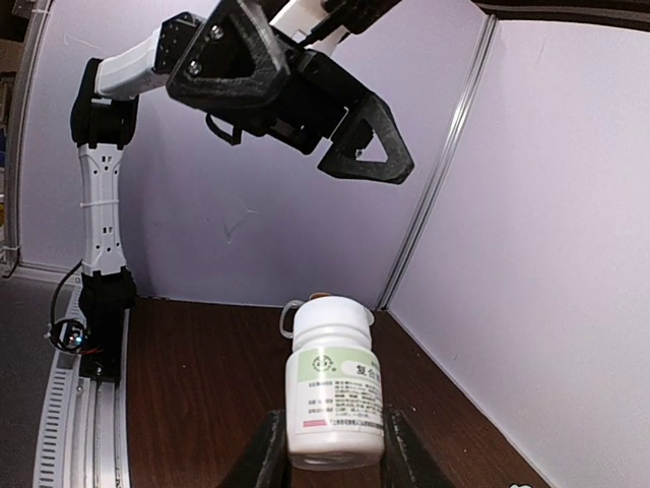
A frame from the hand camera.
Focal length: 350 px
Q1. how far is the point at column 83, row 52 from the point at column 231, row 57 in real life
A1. ~57.1 centimeters

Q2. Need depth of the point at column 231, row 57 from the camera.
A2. ~15.3 centimeters

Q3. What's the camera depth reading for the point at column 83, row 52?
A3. ~45.9 centimeters

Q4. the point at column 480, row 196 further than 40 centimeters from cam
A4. yep

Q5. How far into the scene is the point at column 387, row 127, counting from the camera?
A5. ~20.0 centimeters

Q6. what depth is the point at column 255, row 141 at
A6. ~69.6 centimeters

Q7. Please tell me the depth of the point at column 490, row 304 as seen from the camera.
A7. ~75.0 centimeters

